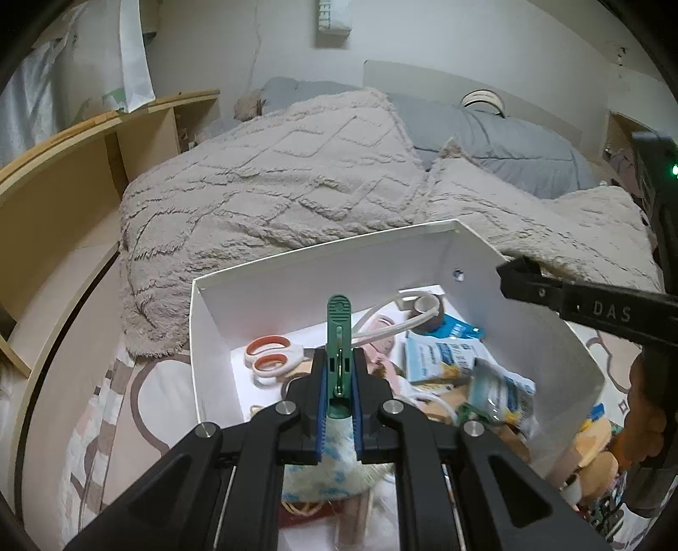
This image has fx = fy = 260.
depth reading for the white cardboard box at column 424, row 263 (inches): 12.6
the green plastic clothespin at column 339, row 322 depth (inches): 5.0
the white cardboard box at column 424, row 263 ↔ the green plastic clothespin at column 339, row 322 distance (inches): 9.0
